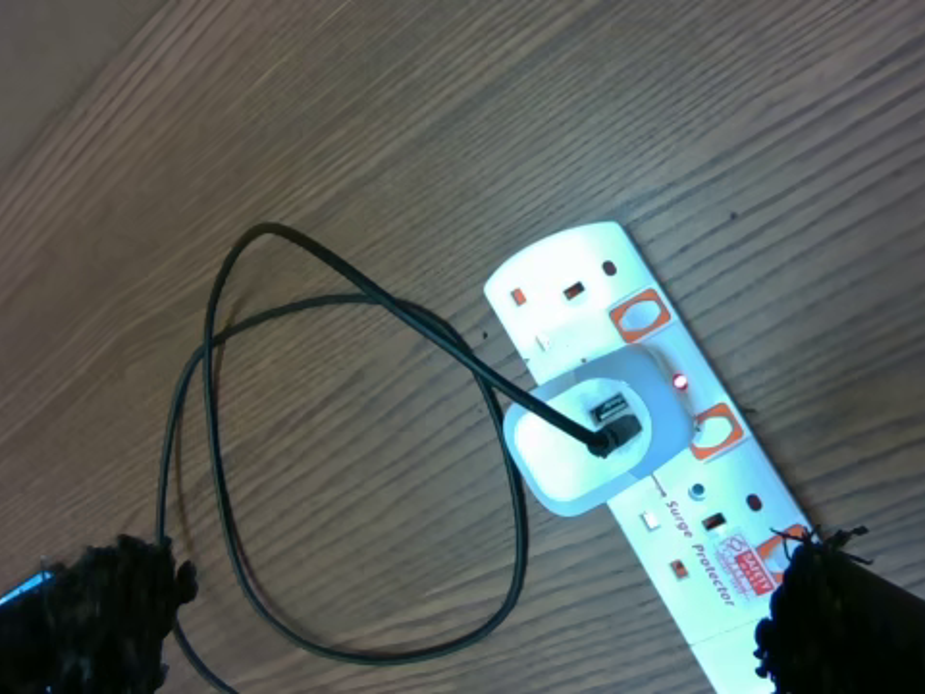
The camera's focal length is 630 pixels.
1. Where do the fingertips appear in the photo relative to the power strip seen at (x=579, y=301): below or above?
below
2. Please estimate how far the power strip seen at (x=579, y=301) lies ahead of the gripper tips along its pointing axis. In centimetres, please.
17.5 cm
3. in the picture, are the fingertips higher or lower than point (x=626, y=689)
higher
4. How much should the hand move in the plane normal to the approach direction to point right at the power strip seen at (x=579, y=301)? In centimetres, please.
3.9 cm to the right, 2.2 cm down
